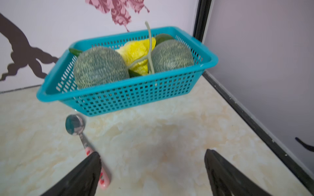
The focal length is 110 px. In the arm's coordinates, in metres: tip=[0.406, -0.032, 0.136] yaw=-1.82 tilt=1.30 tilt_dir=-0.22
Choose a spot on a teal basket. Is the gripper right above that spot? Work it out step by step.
Teal basket: at (135, 95)
Going straight down, the gripper lands at: (160, 189)
Gap right in the image ≈ -0.047 m
Gap up in the image ≈ 0.143 m
Image right, in the arm's axes = (cos(yaw), sin(yaw)) = (cos(-1.82), sin(-1.82)) = (-0.247, -0.969)
Image up, in the arm's axes = (-sin(yaw), cos(yaw)) = (0.969, -0.247)
Move = gap right × image right + gap up × image up = -0.047 × (-0.247, -0.969) + 0.143 × (0.969, -0.247) = (0.150, 0.010) m
Goal = tip + move = (0.406, -0.032) + (0.150, 0.010) = (0.556, -0.022) m
Length of the move = √(0.150² + 0.010²) = 0.150 m
Lined up (within 0.02 m)? 0.150 ≥ 0.02, so no
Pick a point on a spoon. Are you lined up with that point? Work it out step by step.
Spoon: at (74, 126)
Going straight down, the gripper lands at: (160, 189)
Gap right in the image ≈ -0.183 m
Gap up in the image ≈ 0.096 m
Image right, in the arm's axes = (cos(yaw), sin(yaw)) = (cos(-1.82), sin(-1.82)) = (-0.247, -0.969)
Image up, in the arm's axes = (-sin(yaw), cos(yaw)) = (0.969, -0.247)
Move = gap right × image right + gap up × image up = -0.183 × (-0.247, -0.969) + 0.096 × (0.969, -0.247) = (0.138, 0.154) m
Goal = tip + move = (0.406, -0.032) + (0.138, 0.154) = (0.544, 0.122) m
Length of the move = √(0.138² + 0.154²) = 0.207 m
Lined up (within 0.02 m)? 0.207 ≥ 0.02, so no
